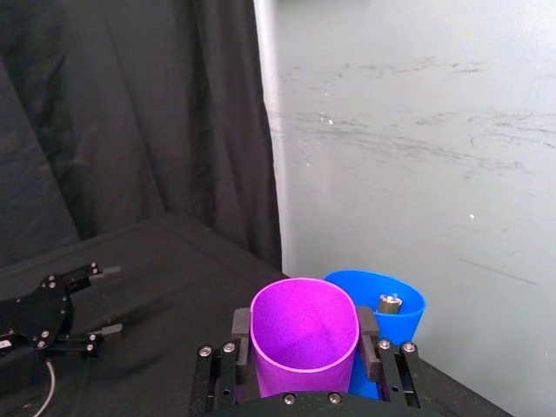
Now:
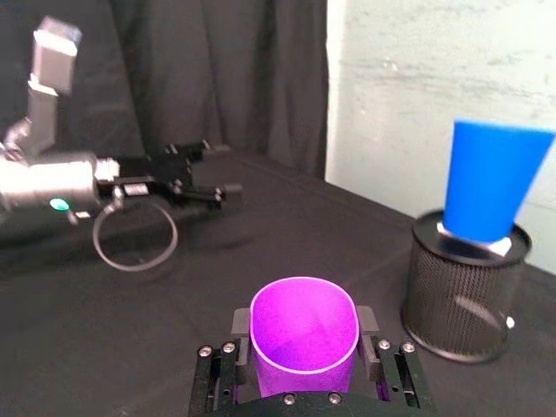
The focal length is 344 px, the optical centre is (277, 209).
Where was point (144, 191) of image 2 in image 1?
[7, 344]
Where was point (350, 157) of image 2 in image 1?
[302, 207]
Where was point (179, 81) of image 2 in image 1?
[108, 154]
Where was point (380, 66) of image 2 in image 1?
[317, 120]
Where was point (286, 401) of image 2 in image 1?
on the gripper
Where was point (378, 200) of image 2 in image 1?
[333, 252]
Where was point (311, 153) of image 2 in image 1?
[261, 207]
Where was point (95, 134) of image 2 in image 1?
[17, 222]
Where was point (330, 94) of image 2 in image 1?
[274, 146]
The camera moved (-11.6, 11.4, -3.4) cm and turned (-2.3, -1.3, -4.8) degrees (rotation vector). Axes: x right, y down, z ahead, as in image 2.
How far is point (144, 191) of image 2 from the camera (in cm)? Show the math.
Same point in image 1: (7, 344)
Lens distortion: small
Corrected for the turn = (7, 344) rotated by (2.3, 1.3, 4.8) degrees = (13, 304)
Shift in x = 13 - 144 = -131 px
Pixels from centre = 13 - 277 = -264 px
Depth = (focal length × move right - pixels from centre × move ahead) / shift = (344 × (-11.6) - (-264) × (-3.4)) / (-131) = (-3990.4 - 897.6) / (-131) = -4888 / (-131) = 37.3 cm
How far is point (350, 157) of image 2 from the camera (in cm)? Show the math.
Same point in image 1: (302, 207)
Lens distortion: small
Corrected for the turn = (302, 207) rotated by (2.3, 1.3, 4.8) degrees = (311, 196)
Shift in x = 311 - 350 = -39 px
Pixels from centre = 311 - 277 = 34 px
Depth = (focal length × move right - pixels from centre × move ahead) / shift = (344 × (-11.6) - 34 × (-3.4)) / (-39) = (-3990.4 - (-115.6)) / (-39) = -3874.8 / (-39) = 99.4 cm
